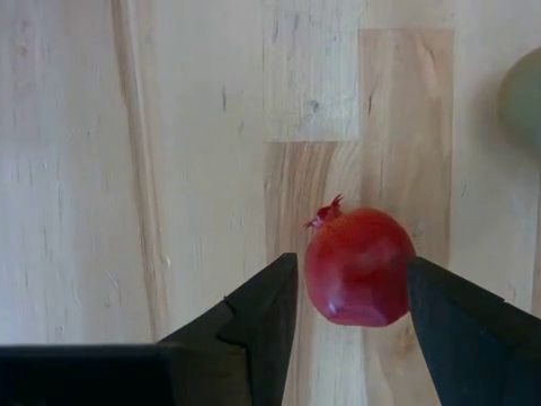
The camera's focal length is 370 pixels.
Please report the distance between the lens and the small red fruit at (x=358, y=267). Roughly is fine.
The small red fruit at (x=358, y=267) is at a depth of 13 centimeters.

